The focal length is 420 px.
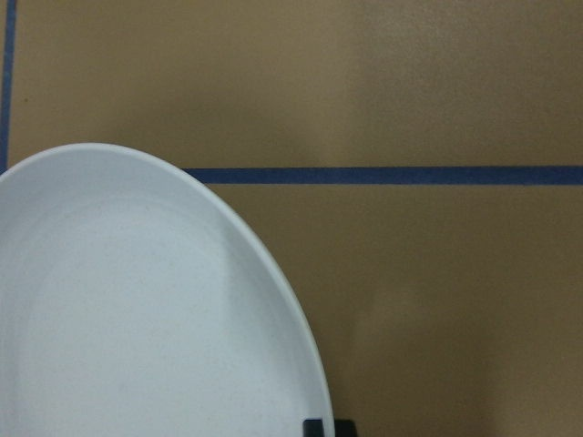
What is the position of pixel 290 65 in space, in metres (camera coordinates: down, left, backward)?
(-0.094, 0.002, -0.260)

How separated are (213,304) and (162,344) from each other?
0.03 meters

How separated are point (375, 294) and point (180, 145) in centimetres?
15.7

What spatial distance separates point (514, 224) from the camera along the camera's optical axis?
225mm

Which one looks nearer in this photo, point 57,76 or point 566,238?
point 566,238

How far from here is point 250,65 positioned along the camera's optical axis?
267mm

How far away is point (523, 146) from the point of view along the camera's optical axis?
224 mm

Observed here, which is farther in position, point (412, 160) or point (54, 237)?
point (412, 160)

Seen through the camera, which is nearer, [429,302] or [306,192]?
[429,302]

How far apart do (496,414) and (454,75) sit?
0.19m

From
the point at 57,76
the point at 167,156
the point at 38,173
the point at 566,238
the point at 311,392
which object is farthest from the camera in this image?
the point at 57,76

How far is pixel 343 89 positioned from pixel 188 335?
16.3 centimetres

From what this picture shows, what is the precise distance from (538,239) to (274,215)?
146mm

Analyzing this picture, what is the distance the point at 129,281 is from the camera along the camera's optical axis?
197mm

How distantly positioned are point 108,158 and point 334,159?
12.6cm

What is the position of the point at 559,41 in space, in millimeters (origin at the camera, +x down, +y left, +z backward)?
(-93, -141, -221)

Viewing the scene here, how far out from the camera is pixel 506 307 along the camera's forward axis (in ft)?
0.74

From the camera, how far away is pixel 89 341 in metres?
0.21

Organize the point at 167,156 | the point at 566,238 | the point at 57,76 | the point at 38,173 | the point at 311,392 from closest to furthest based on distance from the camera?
the point at 311,392 < the point at 38,173 < the point at 566,238 < the point at 167,156 < the point at 57,76

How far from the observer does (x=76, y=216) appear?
0.653 feet

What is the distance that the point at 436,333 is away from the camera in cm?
23.3

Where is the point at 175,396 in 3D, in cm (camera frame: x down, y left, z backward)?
(8.2, 5.3, -19.2)

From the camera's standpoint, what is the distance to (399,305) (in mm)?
238
